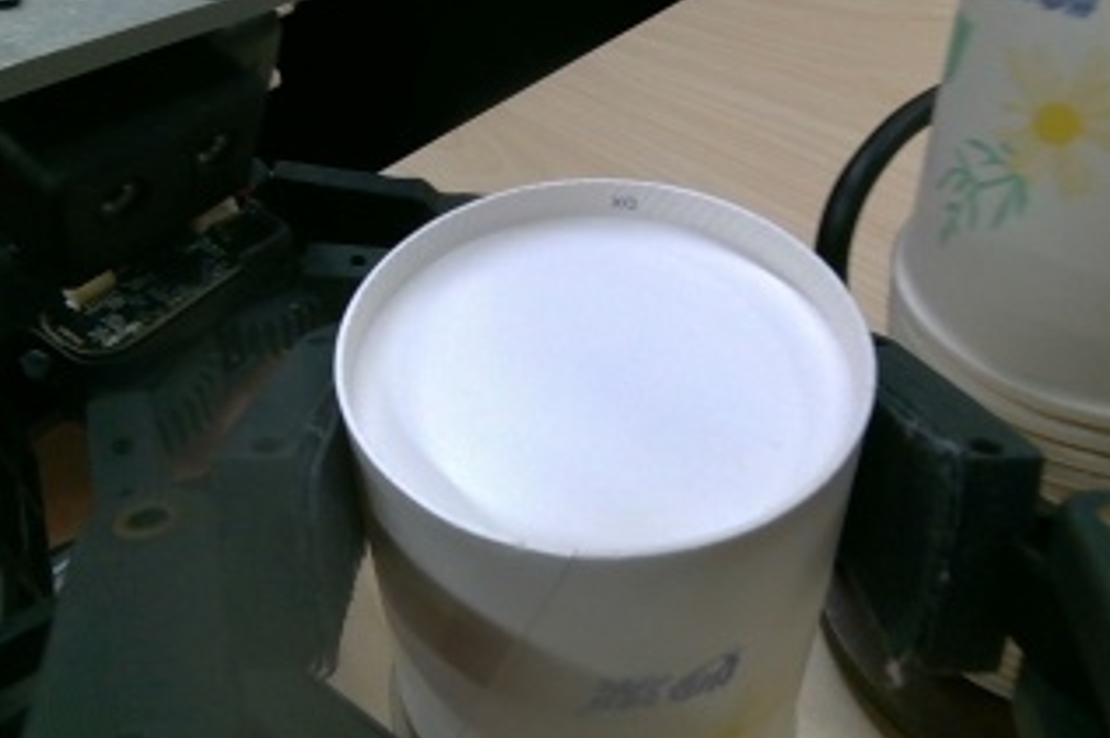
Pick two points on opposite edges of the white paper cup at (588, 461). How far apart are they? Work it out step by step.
True span ≈ 4.6 cm
Endpoints: (362, 461), (852, 461)
Span in pixels = 852 - 362 = 490 px
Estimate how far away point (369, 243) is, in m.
0.168
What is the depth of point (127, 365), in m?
0.132
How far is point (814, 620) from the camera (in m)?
0.085
